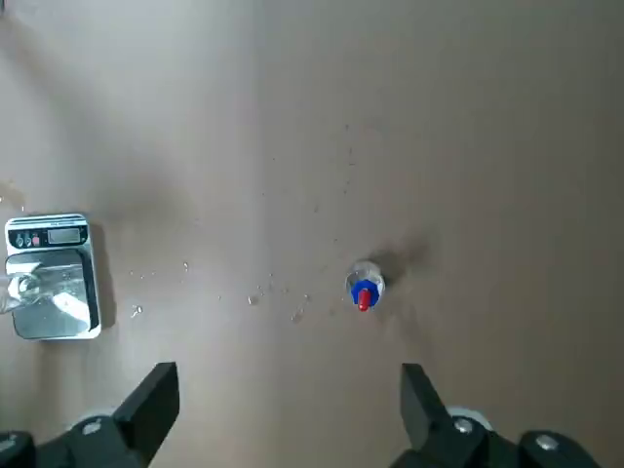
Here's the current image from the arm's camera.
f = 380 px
Sideways move to line up with the dropper bottle at 365,289, please. Roughly is fine. Spell it out. Answer: Seven centimetres to the right.
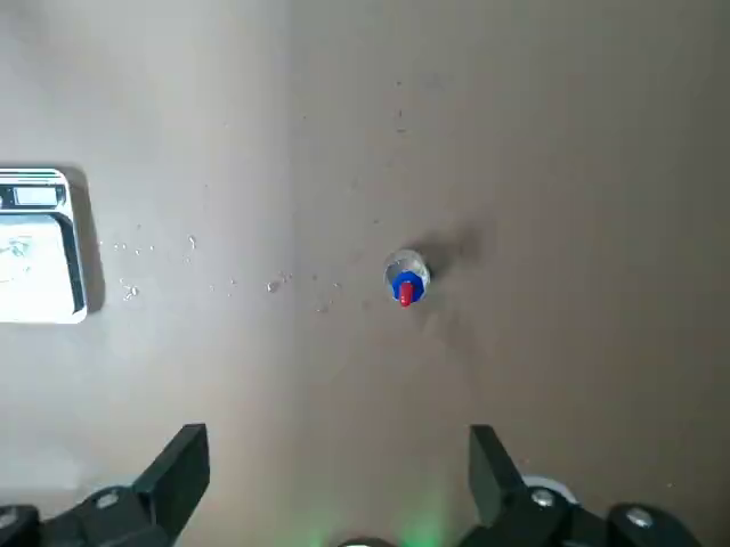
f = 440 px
Sideways move to line up with the dropper bottle at 407,282, please. Roughly is fine. Spell it out. Answer: Five centimetres to the right.
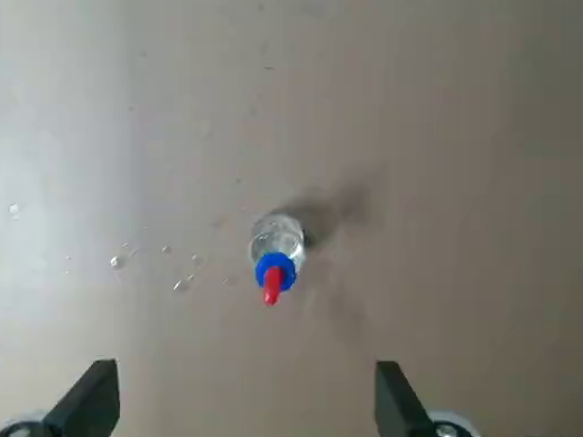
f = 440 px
Sideways move to line up with the dropper bottle at 276,254, please. Roughly is fine. Spell it out. Answer: One centimetre to the right.
